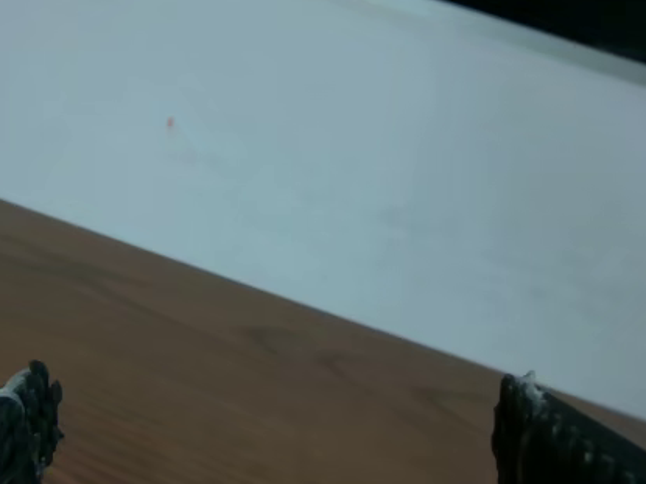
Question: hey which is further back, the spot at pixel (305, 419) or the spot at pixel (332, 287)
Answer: spot at pixel (332, 287)

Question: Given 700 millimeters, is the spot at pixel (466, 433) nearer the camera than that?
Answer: yes

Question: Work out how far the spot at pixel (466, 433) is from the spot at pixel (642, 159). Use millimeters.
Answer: 339

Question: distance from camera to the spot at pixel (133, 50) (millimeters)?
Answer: 547

